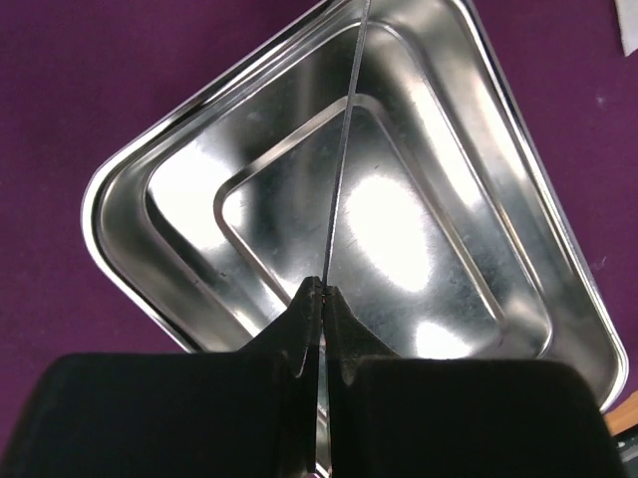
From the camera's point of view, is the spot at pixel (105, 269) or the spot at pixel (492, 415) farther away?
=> the spot at pixel (105, 269)
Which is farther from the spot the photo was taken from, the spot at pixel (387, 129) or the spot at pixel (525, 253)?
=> the spot at pixel (525, 253)
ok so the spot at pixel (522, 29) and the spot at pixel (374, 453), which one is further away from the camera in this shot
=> the spot at pixel (522, 29)
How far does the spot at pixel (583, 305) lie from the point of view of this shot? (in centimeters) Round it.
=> 21 centimetres
